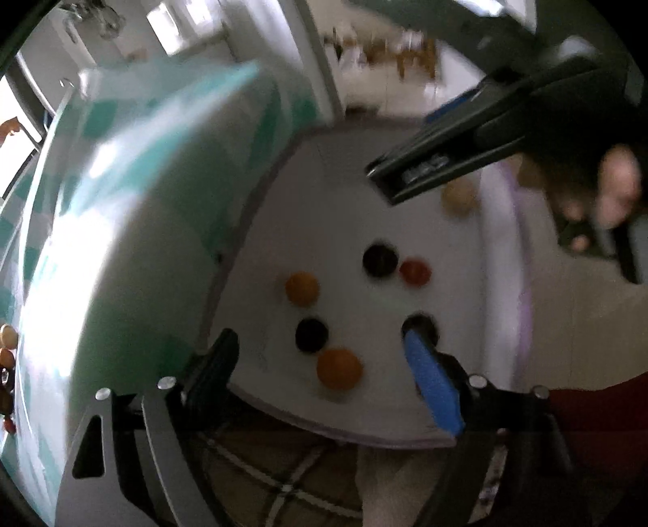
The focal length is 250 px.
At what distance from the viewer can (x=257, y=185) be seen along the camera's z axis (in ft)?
0.826

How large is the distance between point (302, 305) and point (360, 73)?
7.541 feet

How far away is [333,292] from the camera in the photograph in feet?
0.976

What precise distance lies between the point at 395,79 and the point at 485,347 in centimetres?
209.2

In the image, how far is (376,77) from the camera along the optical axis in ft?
5.284

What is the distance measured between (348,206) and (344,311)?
160mm

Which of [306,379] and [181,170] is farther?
[306,379]

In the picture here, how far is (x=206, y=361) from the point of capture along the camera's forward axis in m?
0.080

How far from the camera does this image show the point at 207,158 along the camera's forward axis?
128mm

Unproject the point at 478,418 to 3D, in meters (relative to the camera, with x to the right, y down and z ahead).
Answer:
(0.045, 0.044, 0.051)

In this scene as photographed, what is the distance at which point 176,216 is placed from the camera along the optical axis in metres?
0.112

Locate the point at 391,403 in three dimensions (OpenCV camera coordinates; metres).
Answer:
(0.068, 0.137, 0.216)

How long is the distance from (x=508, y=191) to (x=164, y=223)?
0.279 m

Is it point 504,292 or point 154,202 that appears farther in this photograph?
point 504,292

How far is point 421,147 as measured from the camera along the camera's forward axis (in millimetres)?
88

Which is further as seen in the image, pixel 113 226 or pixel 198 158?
pixel 198 158

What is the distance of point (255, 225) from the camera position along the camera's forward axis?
254 millimetres

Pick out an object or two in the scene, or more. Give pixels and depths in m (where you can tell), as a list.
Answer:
- large orange [338, 369]: 0.224 m
- white box [398, 415]
- dark fruit [311, 335]: 0.257 m
- smaller orange [301, 288]: 0.281 m
- pale yellow fruit [457, 198]: 0.293 m
- red fruit [414, 272]: 0.260 m
